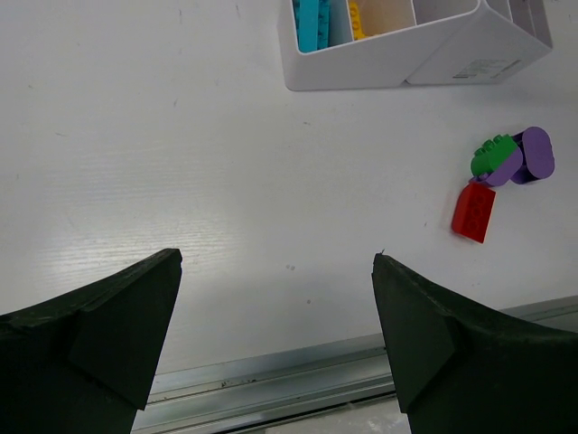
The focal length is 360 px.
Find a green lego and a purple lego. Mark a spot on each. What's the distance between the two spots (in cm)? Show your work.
Green lego: pixel (494, 153), depth ≈ 40.1 cm
Purple lego: pixel (535, 142), depth ≈ 41.1 cm
Difference across the image ≈ 5.6 cm
Depth difference = 41.1 - 40.1 = 1.0 cm
Total distance = √(difference across the image² + depth difference²) = √(5.6² + 1.0²) = 5.7 cm
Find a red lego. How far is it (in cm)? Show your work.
Pixel: (474, 205)
Opposite edges: (466, 236), (480, 184)
Size in pixels = √((480 - 466)² + (236 - 184)²) = 54 px
Real size ≈ 6.3 cm
Distance = focal length × real size / size in pixels = 360 × 6.3 / 54 = 42.0 cm
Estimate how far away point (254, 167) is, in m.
0.38
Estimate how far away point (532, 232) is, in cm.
43.0
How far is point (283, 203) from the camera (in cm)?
38.0
